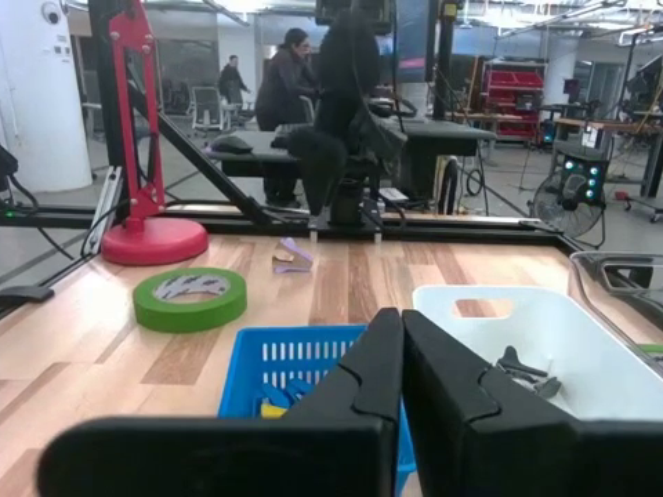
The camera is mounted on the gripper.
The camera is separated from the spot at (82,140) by 142.1 inches.
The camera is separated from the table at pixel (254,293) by 21.9 inches.
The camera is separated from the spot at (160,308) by 18.2 inches.
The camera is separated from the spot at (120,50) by 23.9 inches.
